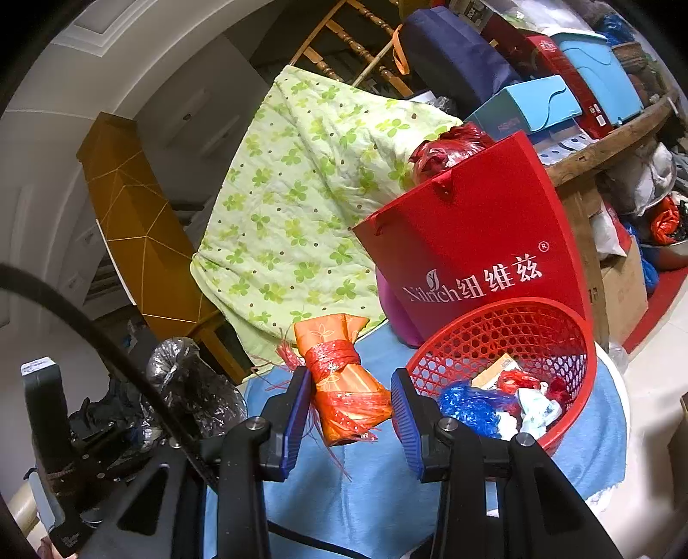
Roughly how far is the surface at (558, 216) from the surface at (185, 340) in the actual scene? No need to be exact.
Answer: 0.41 m
Tell me if the surface at (229, 361) is nearer to the camera than 1 m. Write 1 for yes and 0 for no.
Answer: 0
Depth ordering question: the surface at (202, 163) in front of the surface at (253, 198) relative to the camera? Write 1 for yes and 0 for no.
Answer: 0
